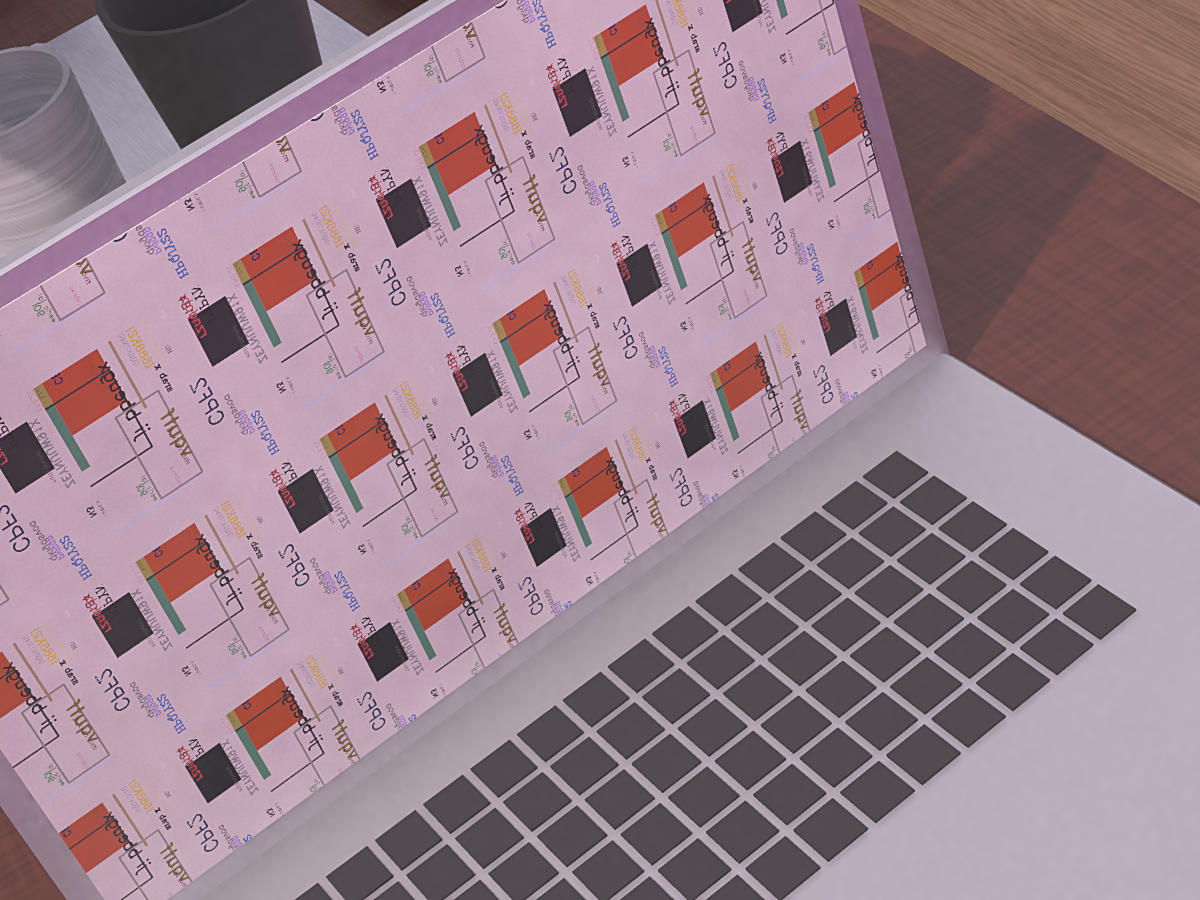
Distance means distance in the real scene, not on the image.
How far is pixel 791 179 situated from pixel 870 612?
0.475 ft

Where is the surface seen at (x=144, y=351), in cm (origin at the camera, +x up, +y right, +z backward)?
(2.7, -12.7, -59.3)

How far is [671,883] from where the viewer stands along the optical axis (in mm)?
637

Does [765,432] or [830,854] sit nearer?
[830,854]

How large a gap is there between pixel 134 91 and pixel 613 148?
0.475 m

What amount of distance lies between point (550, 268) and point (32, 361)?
16.6 centimetres

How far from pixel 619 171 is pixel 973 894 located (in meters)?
0.242

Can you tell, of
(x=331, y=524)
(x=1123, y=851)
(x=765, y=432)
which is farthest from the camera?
(x=765, y=432)

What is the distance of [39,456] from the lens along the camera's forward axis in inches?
23.11

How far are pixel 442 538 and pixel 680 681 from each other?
9.1 cm

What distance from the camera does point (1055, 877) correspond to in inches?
23.94

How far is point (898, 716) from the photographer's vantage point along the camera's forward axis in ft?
2.169

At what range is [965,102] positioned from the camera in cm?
90.2

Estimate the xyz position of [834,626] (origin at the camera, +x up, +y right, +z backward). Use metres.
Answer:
(-0.057, 0.076, -0.694)

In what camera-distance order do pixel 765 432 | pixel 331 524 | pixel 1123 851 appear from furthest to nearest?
pixel 765 432 > pixel 331 524 > pixel 1123 851

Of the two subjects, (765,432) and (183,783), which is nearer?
(183,783)

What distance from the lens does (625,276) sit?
67.9 centimetres

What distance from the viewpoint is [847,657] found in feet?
2.245

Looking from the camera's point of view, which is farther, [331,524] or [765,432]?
[765,432]

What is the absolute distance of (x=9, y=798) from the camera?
0.623m

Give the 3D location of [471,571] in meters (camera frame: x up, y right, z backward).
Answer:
(-0.039, -0.041, -0.688)

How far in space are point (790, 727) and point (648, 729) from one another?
0.046 meters

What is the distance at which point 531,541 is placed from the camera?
0.698 metres
